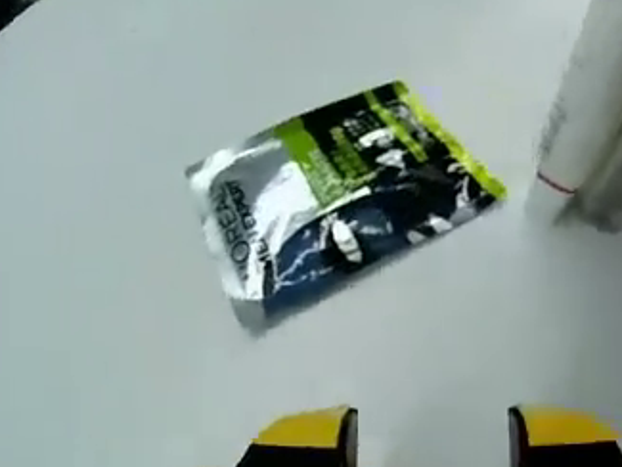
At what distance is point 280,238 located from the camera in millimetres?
216

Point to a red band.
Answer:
(552, 182)

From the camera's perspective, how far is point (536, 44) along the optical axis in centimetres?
29.2

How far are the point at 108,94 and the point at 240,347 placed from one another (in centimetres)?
27.3

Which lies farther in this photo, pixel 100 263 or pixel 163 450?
pixel 100 263

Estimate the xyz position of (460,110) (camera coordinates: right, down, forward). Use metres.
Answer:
(0.098, -0.085, 0.253)

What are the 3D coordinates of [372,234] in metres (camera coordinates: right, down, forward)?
(0.032, 0.001, 0.209)

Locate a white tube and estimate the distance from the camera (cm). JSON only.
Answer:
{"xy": [605, 52], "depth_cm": 10.8}

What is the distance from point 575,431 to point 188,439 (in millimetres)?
161

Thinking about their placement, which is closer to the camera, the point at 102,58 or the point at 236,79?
the point at 236,79

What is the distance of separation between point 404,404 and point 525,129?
0.193m

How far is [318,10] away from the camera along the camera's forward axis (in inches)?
13.77

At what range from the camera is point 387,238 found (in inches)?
8.14

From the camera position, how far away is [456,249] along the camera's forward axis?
0.197 meters

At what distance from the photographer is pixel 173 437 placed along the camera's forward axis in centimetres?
16.9

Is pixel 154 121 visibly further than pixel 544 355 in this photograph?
Yes

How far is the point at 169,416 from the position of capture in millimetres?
175

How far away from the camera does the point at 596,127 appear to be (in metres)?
0.136

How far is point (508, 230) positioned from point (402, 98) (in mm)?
120
